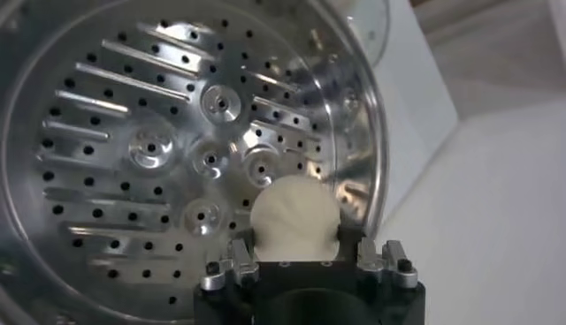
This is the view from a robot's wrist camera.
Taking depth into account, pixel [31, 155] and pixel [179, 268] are 14 cm apart.
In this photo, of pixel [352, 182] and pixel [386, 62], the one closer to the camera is pixel [352, 182].
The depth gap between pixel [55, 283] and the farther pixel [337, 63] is 6 cm.
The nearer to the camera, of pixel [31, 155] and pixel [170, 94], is pixel [31, 155].
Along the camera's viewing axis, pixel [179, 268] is 25 cm out.
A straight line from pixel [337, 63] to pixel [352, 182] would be 12 cm long.
